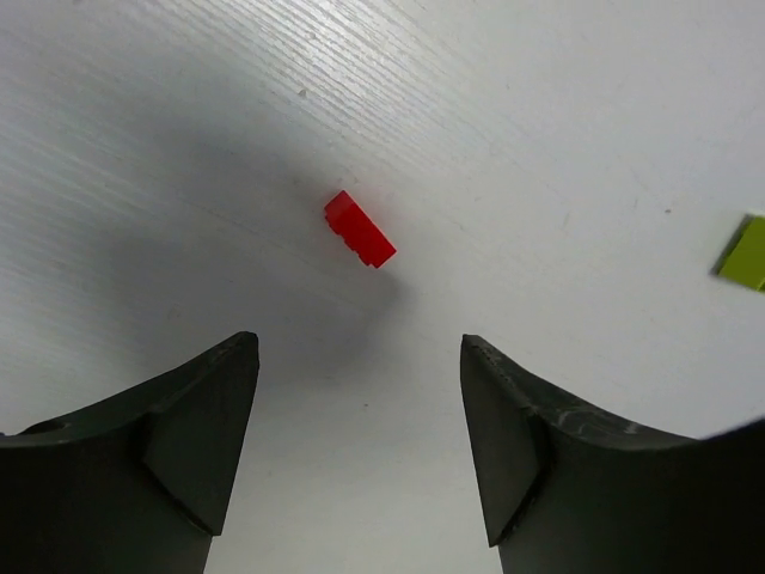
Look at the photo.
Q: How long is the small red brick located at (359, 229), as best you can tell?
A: Around 0.028 meters
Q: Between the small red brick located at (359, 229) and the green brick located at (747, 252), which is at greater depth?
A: The green brick
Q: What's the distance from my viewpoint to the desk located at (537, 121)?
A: Around 0.171 meters
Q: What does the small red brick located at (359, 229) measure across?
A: Around 0.011 meters
